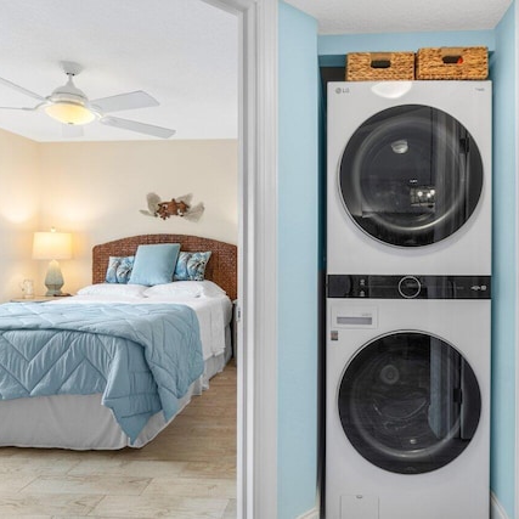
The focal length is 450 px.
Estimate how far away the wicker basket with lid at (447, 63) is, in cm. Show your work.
Endpoints: (415, 63), (488, 63)
Physical span ≈ 30.9 cm
Span in the image = 488 − 415 = 73 px
Depth = focal length × physical span / span in the image = 450 × 30.9 / 73 = 190.5 cm
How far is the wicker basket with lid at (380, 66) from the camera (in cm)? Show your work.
Endpoints: (345, 67), (415, 66)
Physical span ≈ 29.8 cm
Span in the image = √((415 − 345)² + (67 − 66)²) = 70 px
Depth = focal length × physical span / span in the image = 450 × 29.8 / 70 = 191.6 cm
